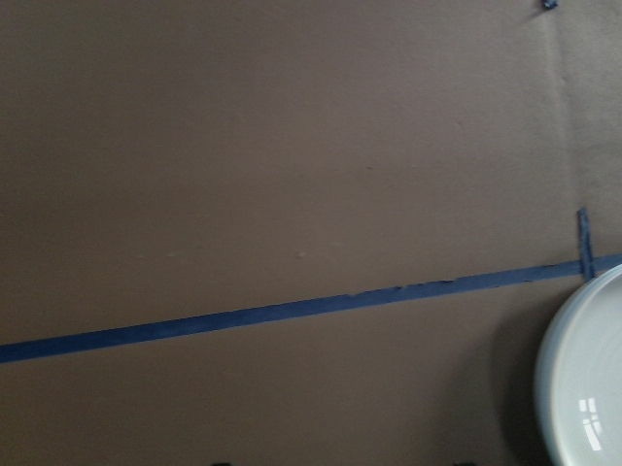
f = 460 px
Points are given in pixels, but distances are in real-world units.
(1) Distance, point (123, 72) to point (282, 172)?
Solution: 12.9 cm
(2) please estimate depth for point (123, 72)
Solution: 31.6 cm
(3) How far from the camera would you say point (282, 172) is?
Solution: 31.8 cm
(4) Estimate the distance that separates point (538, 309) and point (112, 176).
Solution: 31.5 cm
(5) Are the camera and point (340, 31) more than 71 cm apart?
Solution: no
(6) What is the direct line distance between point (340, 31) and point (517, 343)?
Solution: 25.7 cm
